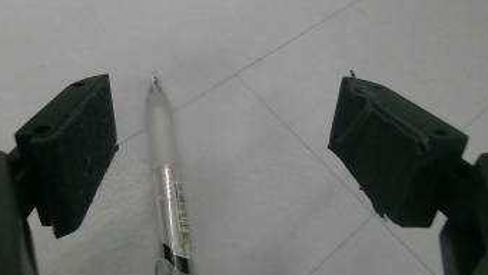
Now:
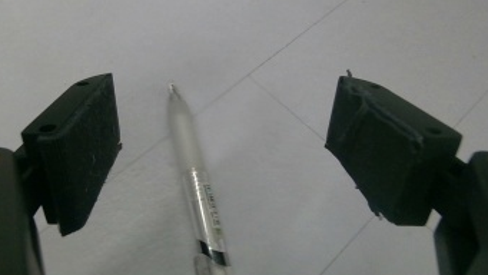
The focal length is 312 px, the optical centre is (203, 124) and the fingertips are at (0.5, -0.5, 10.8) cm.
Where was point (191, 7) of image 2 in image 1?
[183, 3]
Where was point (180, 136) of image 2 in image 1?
[156, 130]
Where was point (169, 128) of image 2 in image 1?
[146, 121]
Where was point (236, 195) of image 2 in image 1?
[209, 198]
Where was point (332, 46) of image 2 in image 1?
[327, 52]
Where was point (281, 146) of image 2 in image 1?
[263, 150]
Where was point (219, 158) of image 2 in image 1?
[197, 156]
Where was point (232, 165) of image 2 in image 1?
[208, 165]
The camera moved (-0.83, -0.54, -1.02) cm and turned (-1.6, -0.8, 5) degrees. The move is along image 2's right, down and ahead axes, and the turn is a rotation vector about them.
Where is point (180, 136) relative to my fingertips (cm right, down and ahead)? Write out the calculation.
In image 1: (156, 130)
Lens distortion: small
With the camera's turn undone = (156, 130) rotated by (1.6, 0.8, -5) degrees = (161, 125)
Disparity in x = 161 - 180 = -19 px
Pixels from centre = 161 - 203 = -42 px
Depth = (focal length * move right - pixels from centre * move ahead) / disparity = (312 * (-0.83) - (-42) * (-1.02)) / (-19) = (-258.96 - 42.84) / (-19) = -301.8 / (-19) = 15.9 cm
Right of the camera = (x - centre x) * depth / focal length = (180 - 203) * 15.9 / 312 = -1.2 cm
Down from the camera = (y - centre y) * depth / focal length = (136 - 124) * 15.9 / 312 = 0.6 cm
From the fingertips = (right, down, depth) - fingertips = (-1.2, 0.6, 15.9) - (0.5, -0.5, 10.8) = (-1.7, 1.1, 5.1) cm
Between the fingers? no
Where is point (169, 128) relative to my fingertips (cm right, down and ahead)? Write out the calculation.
In image 1: (146, 121)
Lens distortion: small
With the camera's turn undone = (146, 121) rotated by (1.6, 0.8, -5) degrees = (150, 117)
Disparity in x = 150 - 169 = -19 px
Pixels from centre = 150 - 203 = -53 px
Depth = (focal length * move right - pixels from centre * move ahead) / disparity = (312 * (-0.83) - (-53) * (-1.02)) / (-19) = (-258.96 - 54.06) / (-19) = -313.02 / (-19) = 16.5 cm
Right of the camera = (x - centre x) * depth / focal length = (169 - 203) * 16.5 / 312 = -1.8 cm
Down from the camera = (y - centre y) * depth / focal length = (128 - 124) * 16.5 / 312 = 0.2 cm
From the fingertips = (right, down, depth) - fingertips = (-1.8, 0.2, 16.5) - (0.5, -0.5, 10.8) = (-2.3, 0.7, 5.7) cm
Between the fingers? no
